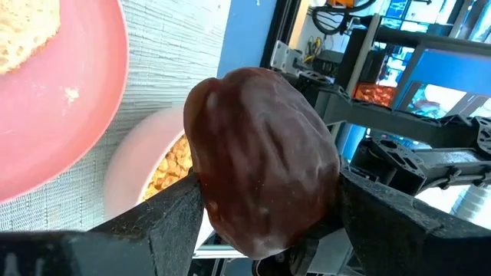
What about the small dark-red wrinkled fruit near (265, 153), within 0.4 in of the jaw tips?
no
